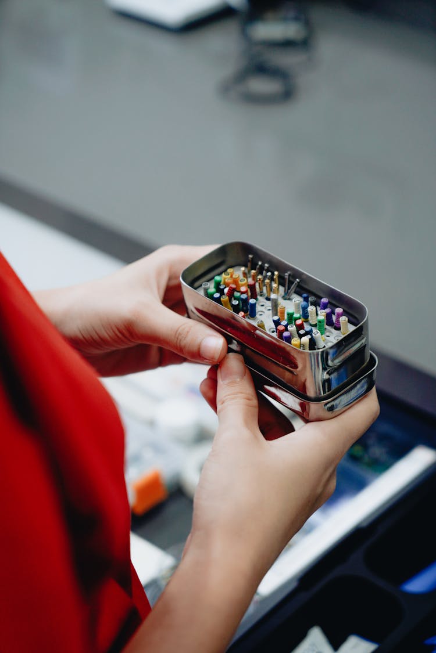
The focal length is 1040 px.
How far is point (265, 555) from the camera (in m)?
0.45
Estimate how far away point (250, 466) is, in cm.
46.0
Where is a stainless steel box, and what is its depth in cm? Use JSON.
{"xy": [277, 356], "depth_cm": 47.4}
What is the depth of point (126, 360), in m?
0.61
